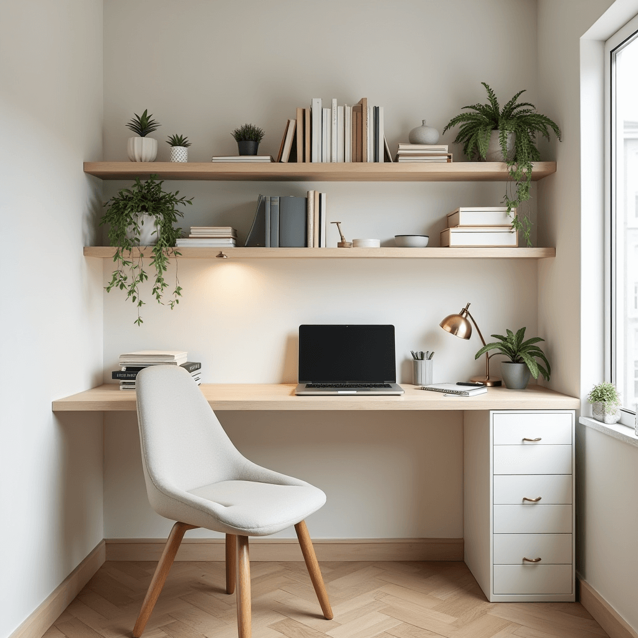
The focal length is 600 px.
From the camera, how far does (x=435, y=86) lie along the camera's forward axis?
9.50 feet

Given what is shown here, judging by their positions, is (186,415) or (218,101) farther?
(218,101)

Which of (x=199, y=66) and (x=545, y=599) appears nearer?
(x=545, y=599)

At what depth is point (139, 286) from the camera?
9.48 ft

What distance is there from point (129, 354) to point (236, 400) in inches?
22.0

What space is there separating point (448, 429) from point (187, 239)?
5.01 feet

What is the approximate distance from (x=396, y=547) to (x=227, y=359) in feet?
3.99

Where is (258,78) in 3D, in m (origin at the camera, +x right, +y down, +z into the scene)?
(-0.29, -1.16, 2.90)

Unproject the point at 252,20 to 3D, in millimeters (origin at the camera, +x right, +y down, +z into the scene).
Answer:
(-320, -1440, 2893)

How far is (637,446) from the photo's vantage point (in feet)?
6.52

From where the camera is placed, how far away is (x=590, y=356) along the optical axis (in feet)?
8.05

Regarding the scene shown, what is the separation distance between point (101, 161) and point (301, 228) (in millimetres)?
1048

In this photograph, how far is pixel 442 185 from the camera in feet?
9.50

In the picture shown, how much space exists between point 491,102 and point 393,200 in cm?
62

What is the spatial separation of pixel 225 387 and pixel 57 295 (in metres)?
0.85

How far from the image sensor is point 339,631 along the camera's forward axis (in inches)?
87.4

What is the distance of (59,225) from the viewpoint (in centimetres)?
240

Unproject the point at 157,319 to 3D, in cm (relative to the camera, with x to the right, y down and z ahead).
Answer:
(-78, 0, 291)

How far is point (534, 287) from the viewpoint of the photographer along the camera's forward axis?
2916 millimetres

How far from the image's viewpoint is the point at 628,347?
7.59 ft

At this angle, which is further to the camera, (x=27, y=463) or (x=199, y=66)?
(x=199, y=66)
